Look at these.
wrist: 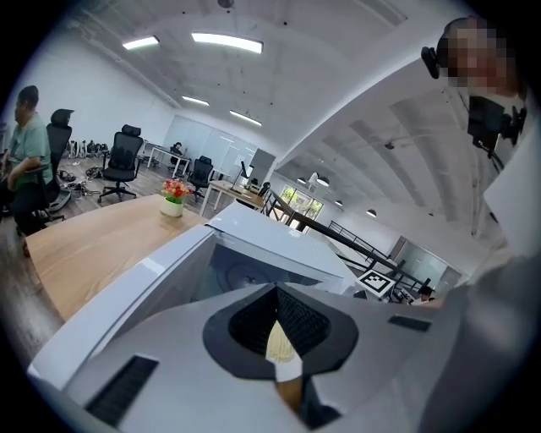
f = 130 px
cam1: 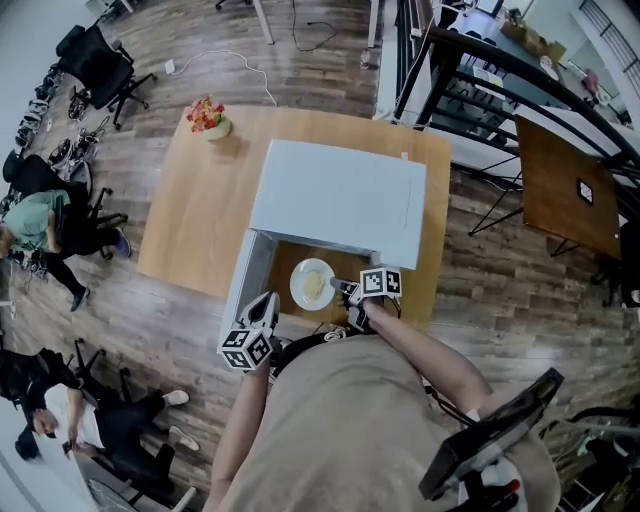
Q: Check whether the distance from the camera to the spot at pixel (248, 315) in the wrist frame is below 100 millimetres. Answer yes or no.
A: Yes
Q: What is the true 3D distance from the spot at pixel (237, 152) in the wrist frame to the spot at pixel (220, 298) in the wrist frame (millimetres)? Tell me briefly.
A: Approximately 5511 millimetres.
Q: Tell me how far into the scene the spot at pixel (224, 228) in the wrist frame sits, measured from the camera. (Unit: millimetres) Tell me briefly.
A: It's 244 millimetres away.
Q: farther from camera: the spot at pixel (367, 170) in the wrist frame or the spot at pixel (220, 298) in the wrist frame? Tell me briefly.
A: The farther one is the spot at pixel (367, 170) in the wrist frame.
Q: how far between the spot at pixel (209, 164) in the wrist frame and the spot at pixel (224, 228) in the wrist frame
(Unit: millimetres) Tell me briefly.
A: 3458 millimetres
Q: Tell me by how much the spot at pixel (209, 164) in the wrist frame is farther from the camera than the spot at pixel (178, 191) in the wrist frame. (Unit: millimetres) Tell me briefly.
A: The spot at pixel (209, 164) in the wrist frame is farther by 2439 millimetres.
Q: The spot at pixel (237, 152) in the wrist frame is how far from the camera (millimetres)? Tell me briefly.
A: That's 4698 millimetres.
